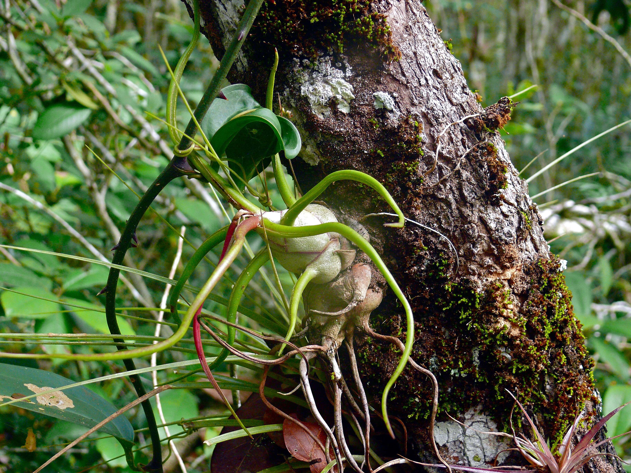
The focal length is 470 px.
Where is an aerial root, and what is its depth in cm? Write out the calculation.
Position in the image: (259, 359)
Edges: (199, 324), (323, 349)
Size in pixels = √((323 − 199)² + (349 − 324)²) = 126 px
True size ≈ 6.4 cm
Distance from the camera = focal length × true size ÷ size in pixels = 470 × 6.4 ÷ 126 = 23.9 cm
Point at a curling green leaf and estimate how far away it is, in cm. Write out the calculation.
Position in the image: (248, 132)
Edges: (210, 106), (291, 158)
Size in pixels = √((291 − 210)² + (158 − 106)²) = 96 px
True size ≈ 5.3 cm
Distance from the camera = focal length × true size ÷ size in pixels = 470 × 5.3 ÷ 96 = 25.9 cm
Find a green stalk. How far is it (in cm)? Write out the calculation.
Position in the image: (386, 276)
Edges: (322, 224), (394, 436)
Size in pixels = √((394 − 322)² + (436 − 224)²) = 224 px
True size ≈ 9.6 cm
Distance from the camera = focal length × true size ÷ size in pixels = 470 × 9.6 ÷ 224 = 20.1 cm
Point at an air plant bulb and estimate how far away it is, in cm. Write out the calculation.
Position in the image: (308, 245)
Edges: (276, 211), (337, 275)
Size in pixels = √((337 − 276)² + (275 − 211)²) = 88 px
True size ≈ 4.7 cm
Distance from the camera = focal length × true size ÷ size in pixels = 470 × 4.7 ÷ 88 = 25.1 cm
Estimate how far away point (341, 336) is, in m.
0.258
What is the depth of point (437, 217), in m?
0.261
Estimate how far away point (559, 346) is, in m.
0.277
